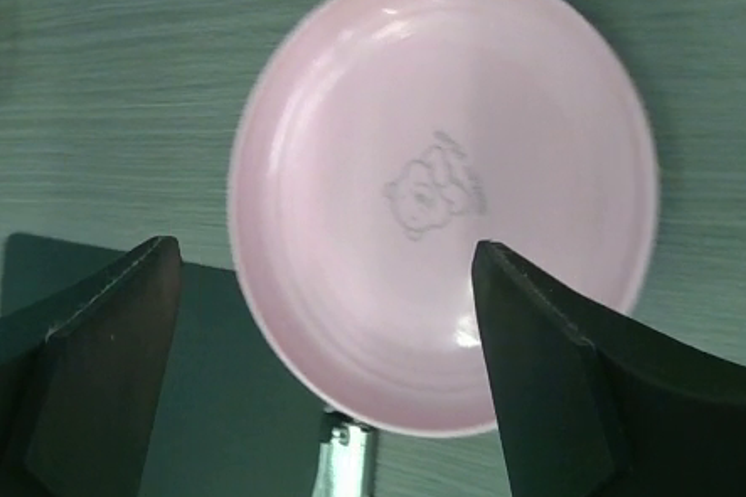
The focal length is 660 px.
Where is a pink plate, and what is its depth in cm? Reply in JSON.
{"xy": [443, 110], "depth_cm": 29.7}
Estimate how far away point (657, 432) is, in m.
0.065
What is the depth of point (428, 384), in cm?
28.4
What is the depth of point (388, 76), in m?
0.311
